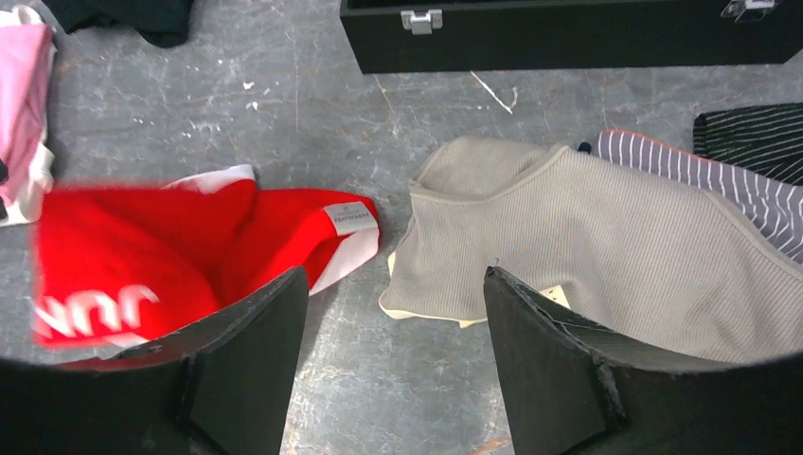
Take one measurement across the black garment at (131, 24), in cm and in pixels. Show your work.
Real span ≈ 13.0 cm
Edge pixels: (61, 24), (188, 24)
Span in the image = 188 - 61 = 127 px
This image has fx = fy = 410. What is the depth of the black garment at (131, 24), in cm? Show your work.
Distance from the camera = focal length × real span / span in the image = 410 × 13.0 / 127 = 42.0 cm
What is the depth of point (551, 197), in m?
0.262
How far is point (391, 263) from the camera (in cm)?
31.8
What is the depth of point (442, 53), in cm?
34.5
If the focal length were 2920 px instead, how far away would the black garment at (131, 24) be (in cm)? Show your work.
Distance from the camera = focal length × real span / span in the image = 2920 × 13.0 / 127 = 298.9 cm
